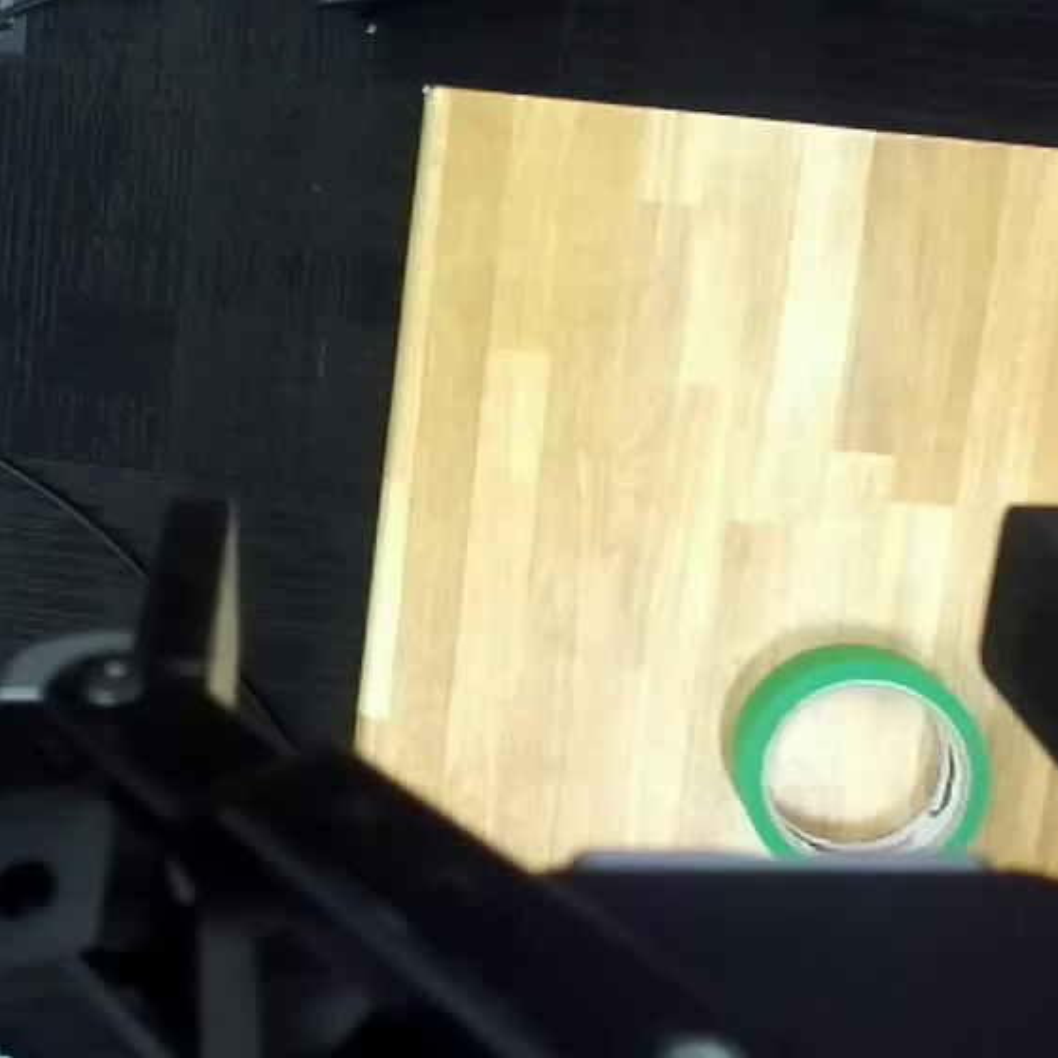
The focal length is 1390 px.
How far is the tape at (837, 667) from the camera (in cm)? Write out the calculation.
Physical size ≈ 10.3 cm
Edges: (727, 754), (984, 744)
Apparent size = √((984 - 727)² + (754 - 744)²) = 257 px
Distance from the camera = focal length × physical size / apparent size = 1390 × 10.3 / 257 = 55.7 cm
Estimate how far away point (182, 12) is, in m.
1.338
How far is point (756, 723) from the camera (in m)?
0.576
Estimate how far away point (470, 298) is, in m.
0.594
